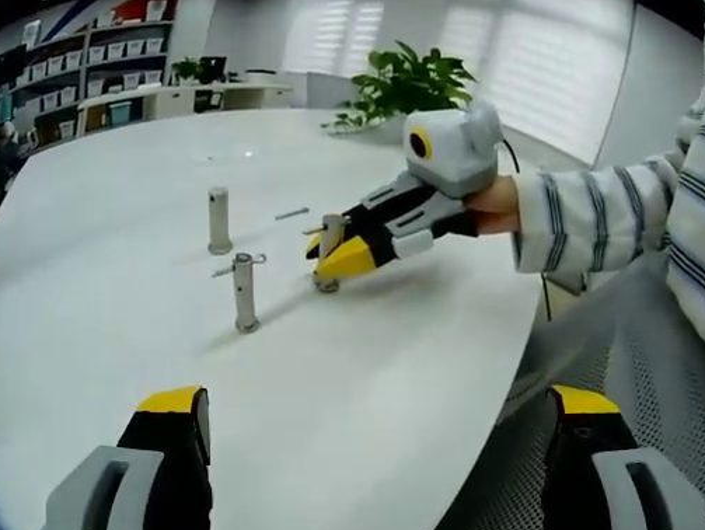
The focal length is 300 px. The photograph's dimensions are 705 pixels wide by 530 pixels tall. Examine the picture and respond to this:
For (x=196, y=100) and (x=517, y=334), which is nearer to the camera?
(x=517, y=334)

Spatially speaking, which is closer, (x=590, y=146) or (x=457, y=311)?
(x=457, y=311)

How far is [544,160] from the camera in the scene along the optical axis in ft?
6.297

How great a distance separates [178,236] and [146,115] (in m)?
3.347

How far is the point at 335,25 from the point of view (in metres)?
2.666

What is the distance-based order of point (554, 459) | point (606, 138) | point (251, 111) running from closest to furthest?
1. point (554, 459)
2. point (251, 111)
3. point (606, 138)

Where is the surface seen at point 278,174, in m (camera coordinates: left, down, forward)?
(0.129, -0.155, 0.485)

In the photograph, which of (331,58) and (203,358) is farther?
(331,58)

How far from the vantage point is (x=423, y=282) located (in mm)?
308

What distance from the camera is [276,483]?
0.128m

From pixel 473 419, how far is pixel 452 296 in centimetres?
14.1

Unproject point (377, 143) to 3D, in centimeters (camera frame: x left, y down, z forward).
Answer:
(-7.4, -37.2, 85.7)

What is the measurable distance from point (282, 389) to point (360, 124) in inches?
31.20

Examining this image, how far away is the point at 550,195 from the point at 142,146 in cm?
78.1

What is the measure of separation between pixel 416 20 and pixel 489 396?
3163mm

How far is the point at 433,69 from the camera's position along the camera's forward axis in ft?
2.674

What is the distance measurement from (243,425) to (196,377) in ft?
0.154

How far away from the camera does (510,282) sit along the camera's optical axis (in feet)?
1.125

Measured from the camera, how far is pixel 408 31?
2.212 meters

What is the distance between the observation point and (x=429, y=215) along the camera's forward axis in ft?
0.771

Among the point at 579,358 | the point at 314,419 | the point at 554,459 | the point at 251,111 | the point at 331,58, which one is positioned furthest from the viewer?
the point at 331,58

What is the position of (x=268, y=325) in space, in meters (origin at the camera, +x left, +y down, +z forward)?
(0.066, 0.047, 0.223)

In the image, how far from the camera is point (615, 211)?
19.6 cm
